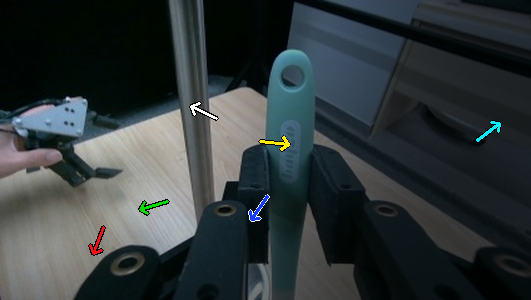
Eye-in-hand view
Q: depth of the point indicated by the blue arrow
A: 3.0 in
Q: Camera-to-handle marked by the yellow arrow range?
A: 3.8 in
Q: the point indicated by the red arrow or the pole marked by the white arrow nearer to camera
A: The pole marked by the white arrow
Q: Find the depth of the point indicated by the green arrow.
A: 17.7 in
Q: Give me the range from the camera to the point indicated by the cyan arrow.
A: 45.3 in
